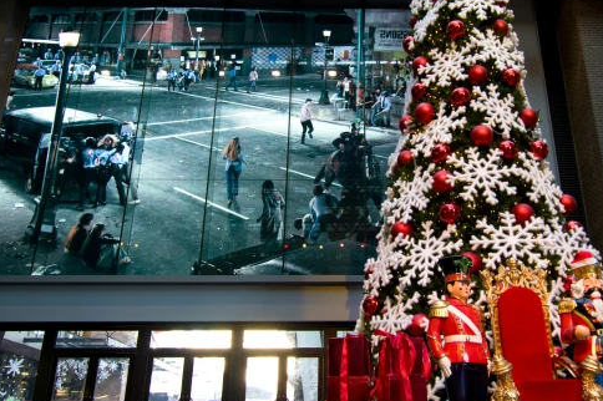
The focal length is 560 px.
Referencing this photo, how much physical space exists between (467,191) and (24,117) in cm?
964

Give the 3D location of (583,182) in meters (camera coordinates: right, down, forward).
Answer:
(4.97, -0.31, 9.36)

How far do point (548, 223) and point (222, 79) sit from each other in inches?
341

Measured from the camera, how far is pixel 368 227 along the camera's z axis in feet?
33.6

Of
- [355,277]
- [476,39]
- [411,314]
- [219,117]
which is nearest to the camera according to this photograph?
[411,314]

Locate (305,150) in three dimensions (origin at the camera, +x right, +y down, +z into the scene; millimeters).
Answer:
(105, -985, 10913)

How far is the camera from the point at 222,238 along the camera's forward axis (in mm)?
10316

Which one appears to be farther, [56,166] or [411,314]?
[56,166]

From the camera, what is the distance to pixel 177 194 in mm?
10711

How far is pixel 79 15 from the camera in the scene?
12.2m

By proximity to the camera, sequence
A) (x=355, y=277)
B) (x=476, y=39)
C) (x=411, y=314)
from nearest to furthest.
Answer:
(x=411, y=314) < (x=476, y=39) < (x=355, y=277)

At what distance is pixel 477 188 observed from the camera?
4392mm

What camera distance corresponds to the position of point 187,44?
11.9 meters

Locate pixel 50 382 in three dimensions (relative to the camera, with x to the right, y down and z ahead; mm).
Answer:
(-4093, 3002, 9826)

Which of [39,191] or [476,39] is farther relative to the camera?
[39,191]

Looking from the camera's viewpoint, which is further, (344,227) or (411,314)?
(344,227)

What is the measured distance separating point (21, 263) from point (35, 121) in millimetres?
2795

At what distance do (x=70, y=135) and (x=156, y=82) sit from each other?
6.26 feet

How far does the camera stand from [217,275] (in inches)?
389

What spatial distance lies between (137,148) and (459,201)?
8.06 meters

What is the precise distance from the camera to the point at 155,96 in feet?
37.9

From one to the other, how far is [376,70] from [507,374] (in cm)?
874

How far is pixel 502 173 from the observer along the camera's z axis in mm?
4404
